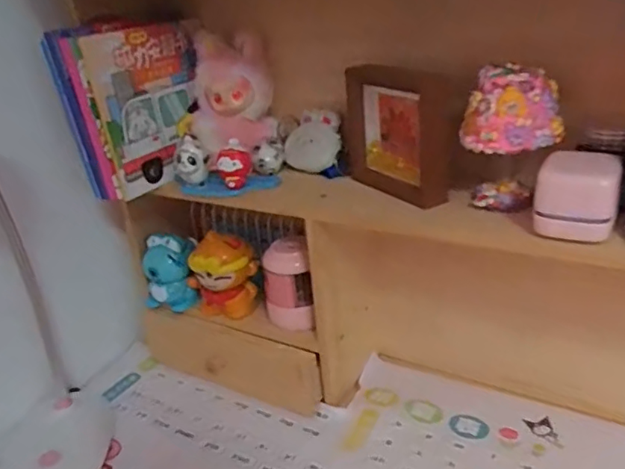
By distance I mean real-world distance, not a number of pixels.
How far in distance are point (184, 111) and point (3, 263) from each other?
258mm

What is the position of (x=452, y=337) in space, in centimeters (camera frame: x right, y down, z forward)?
(17.1, 12.6, 67.5)

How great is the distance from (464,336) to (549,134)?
11.68 inches

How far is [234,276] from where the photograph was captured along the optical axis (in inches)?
26.41

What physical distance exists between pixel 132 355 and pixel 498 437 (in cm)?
49.4

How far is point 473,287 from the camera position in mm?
650

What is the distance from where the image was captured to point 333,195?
1.949 feet

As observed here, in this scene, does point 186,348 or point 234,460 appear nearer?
point 234,460

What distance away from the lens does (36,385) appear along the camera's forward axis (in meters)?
0.676

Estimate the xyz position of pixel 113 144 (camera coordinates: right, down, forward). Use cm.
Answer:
(-21.5, -9.7, 60.8)

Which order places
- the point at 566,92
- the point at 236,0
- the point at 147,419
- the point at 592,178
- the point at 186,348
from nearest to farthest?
the point at 592,178 → the point at 566,92 → the point at 236,0 → the point at 147,419 → the point at 186,348

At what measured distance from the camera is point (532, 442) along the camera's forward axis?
0.598 metres

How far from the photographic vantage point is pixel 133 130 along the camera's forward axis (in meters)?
0.617

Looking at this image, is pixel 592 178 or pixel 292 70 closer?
pixel 592 178

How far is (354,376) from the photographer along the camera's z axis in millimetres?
686

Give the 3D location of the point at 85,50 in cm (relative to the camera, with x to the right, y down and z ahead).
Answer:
(-23.2, -18.8, 57.5)

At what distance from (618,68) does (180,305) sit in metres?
0.554

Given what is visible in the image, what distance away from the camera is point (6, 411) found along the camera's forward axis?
654 millimetres

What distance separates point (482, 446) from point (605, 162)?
0.332 m

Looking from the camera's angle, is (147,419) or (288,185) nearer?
(288,185)

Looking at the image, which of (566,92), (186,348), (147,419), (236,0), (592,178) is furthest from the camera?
(186,348)

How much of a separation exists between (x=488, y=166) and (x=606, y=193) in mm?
168

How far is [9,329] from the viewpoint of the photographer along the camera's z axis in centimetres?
61.0
